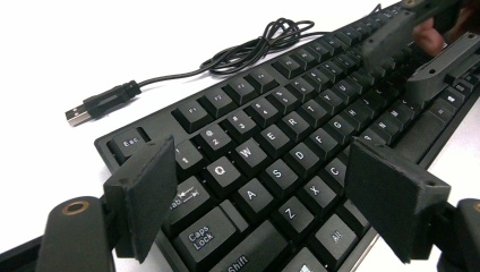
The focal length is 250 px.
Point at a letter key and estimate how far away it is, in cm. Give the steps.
Location: (266, 198)
Opposite edges: (241, 187), (265, 213)
Size in pixels = sqrt((265 - 241)^2 + (213 - 187)^2) = 35 px
Physical size ≈ 1.7 cm
Distance from the camera = focal length * physical size / size in pixels = 250 * 1.7 / 35 = 12.1 cm
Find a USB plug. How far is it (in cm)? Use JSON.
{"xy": [99, 102], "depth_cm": 15.2}
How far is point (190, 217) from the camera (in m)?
0.111
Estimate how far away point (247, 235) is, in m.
0.114
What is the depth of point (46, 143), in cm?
14.1
